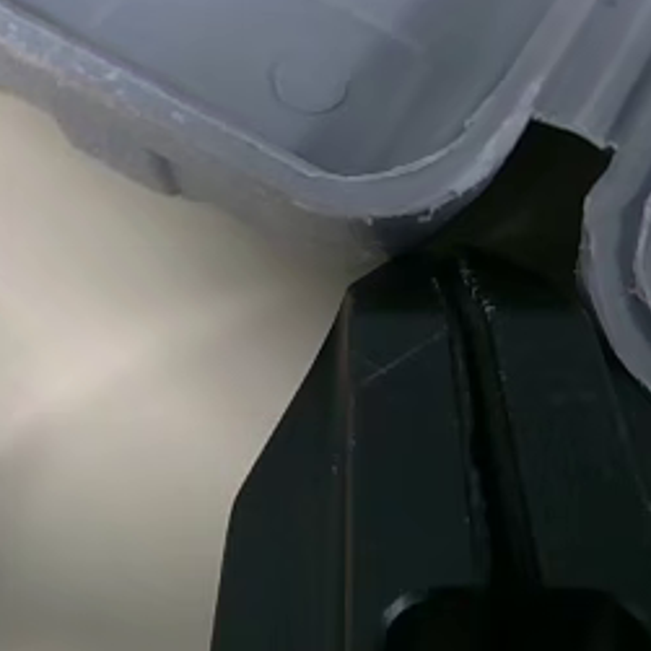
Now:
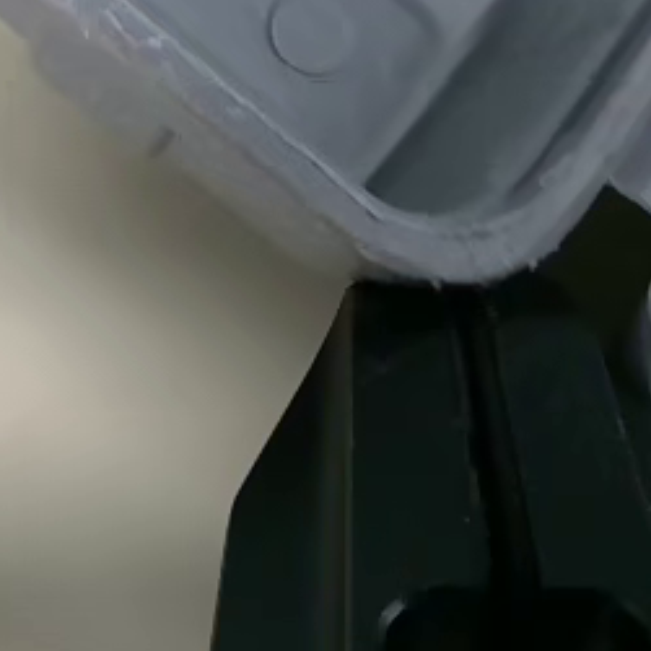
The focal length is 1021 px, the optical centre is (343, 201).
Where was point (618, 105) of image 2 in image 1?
moved
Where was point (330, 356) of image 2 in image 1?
on the gripper
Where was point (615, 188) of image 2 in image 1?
moved
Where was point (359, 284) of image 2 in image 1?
on the gripper
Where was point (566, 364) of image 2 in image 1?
on the gripper
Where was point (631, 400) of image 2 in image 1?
on the gripper
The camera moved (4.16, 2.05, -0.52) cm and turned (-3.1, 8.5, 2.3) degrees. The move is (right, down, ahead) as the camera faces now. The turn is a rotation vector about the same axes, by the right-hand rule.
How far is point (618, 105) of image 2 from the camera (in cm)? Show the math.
Match in image 1: it moved, so can't triangulate
Estimated depth ≈ 8.4 cm
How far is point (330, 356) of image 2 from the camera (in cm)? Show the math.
Match in image 1: it moves with the camera, so can't triangulate
Estimated depth ≈ 7.0 cm
